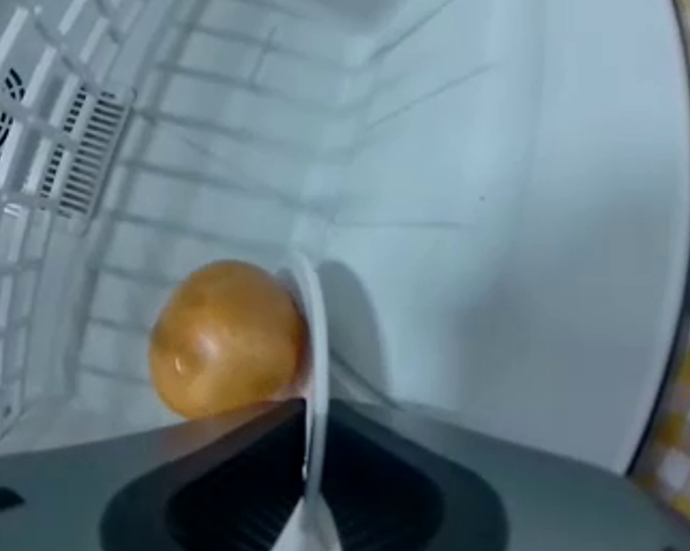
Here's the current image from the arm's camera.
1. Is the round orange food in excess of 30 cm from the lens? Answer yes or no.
No
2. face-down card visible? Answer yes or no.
No
